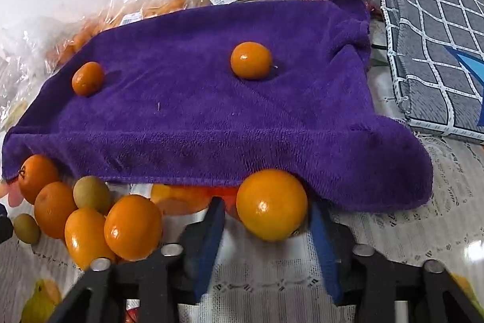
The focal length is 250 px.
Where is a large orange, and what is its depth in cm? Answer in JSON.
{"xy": [271, 205], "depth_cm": 10.5}
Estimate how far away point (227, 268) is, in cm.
11.0
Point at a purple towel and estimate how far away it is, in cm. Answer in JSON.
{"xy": [199, 109], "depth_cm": 18.3}
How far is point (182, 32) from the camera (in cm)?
26.9
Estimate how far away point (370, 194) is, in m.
0.112
